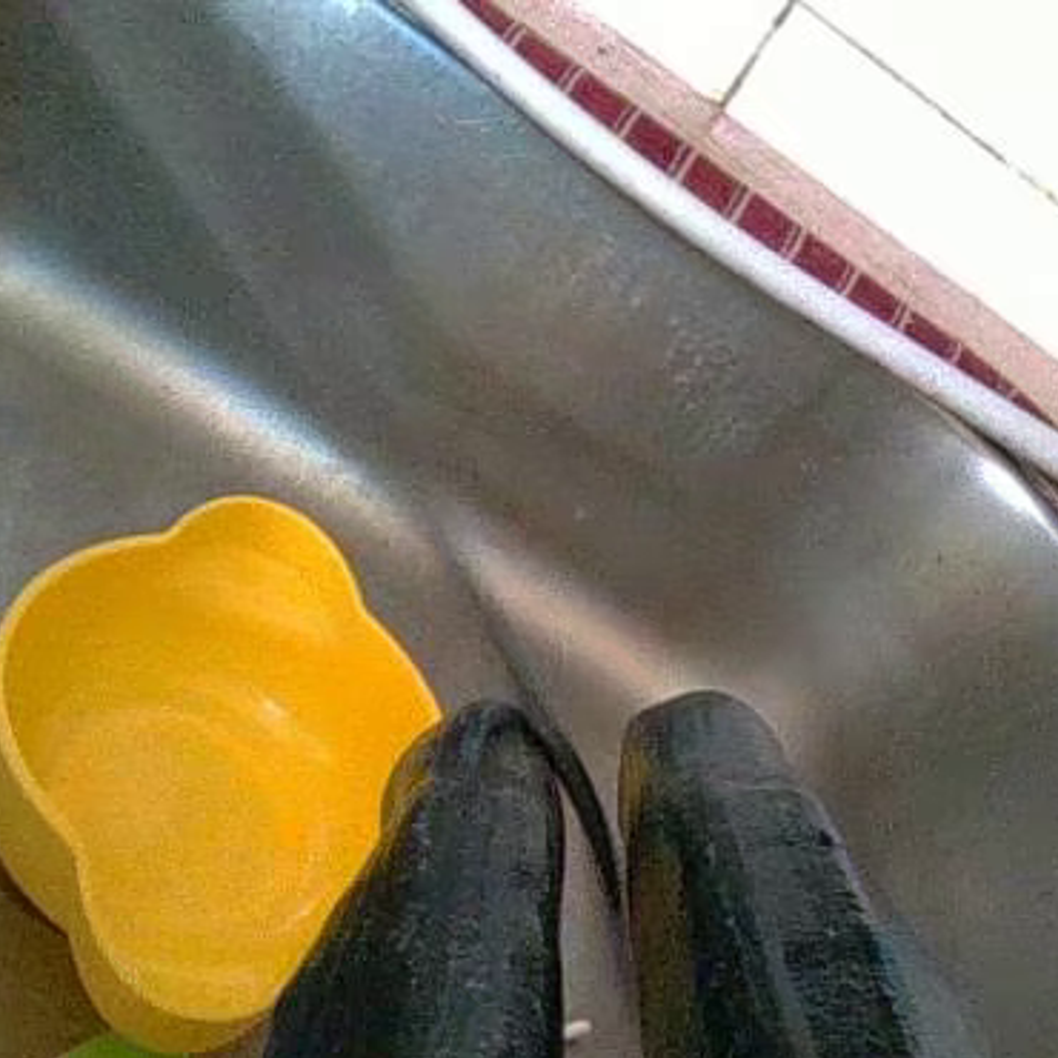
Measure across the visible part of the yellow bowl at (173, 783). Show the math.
Real span ≈ 10.4 cm
Edge pixels: (18, 886), (392, 639)
Span in pixels = √((392 − 18)² + (886 − 639)²) = 448 px
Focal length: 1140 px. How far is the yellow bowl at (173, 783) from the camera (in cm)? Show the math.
Depth = focal length × real span / span in pixels = 1140 × 10.4 / 448 = 26.5 cm
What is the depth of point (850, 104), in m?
0.360
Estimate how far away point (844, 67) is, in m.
0.355
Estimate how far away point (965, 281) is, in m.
0.383
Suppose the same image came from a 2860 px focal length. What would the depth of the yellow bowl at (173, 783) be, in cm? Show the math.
Depth = focal length × real span / span in pixels = 2860 × 10.4 / 448 = 66.4 cm
